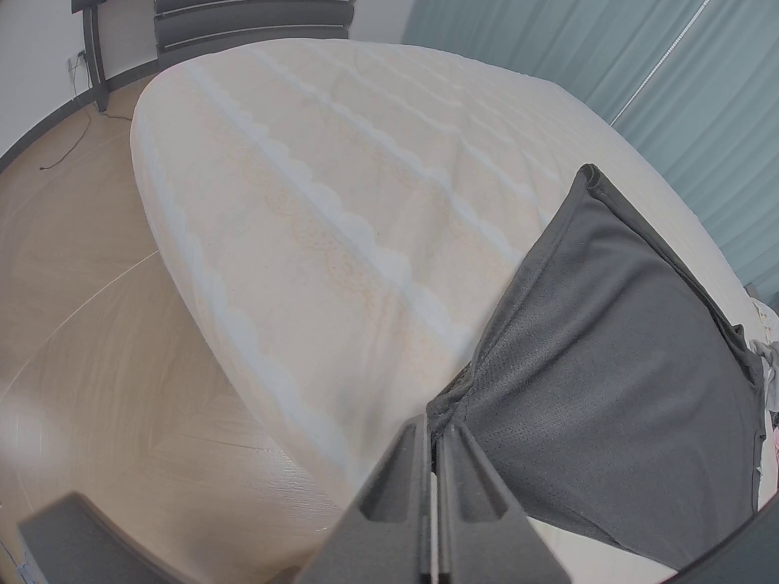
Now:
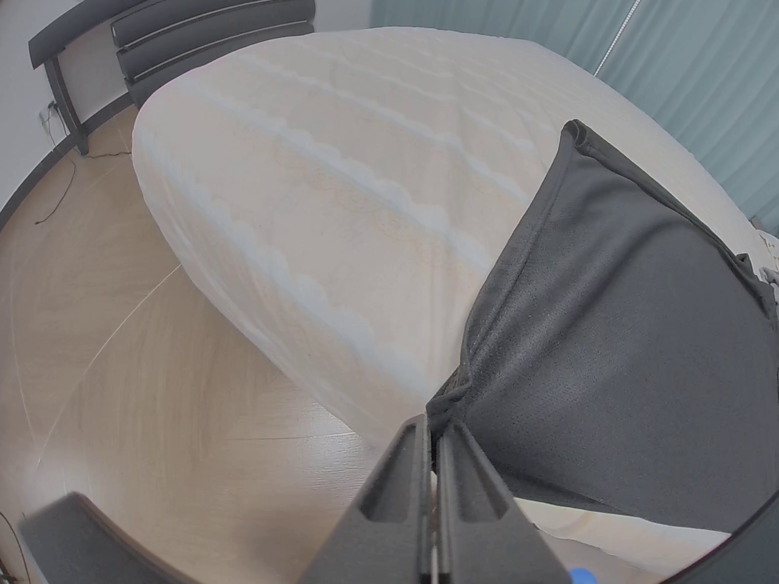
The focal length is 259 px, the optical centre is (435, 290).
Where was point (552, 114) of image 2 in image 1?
[560, 161]
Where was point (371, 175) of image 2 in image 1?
[338, 205]
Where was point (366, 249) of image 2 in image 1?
[309, 293]
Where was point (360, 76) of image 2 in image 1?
[363, 91]
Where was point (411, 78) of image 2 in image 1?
[418, 101]
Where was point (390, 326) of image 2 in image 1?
[317, 389]
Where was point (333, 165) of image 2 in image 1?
[300, 187]
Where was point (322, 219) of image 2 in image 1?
[271, 249]
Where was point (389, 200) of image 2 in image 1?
[349, 238]
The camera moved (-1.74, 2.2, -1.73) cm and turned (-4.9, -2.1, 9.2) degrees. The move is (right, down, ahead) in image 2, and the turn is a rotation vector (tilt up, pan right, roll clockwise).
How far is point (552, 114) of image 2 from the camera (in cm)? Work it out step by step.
Same point in image 1: (560, 161)
Lens distortion: too large to triangulate
Depth by eye ≈ 30.0 cm
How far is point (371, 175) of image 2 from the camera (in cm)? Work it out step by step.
Same point in image 1: (338, 205)
Lens distortion: too large to triangulate
Depth by eye ≈ 15.2 cm
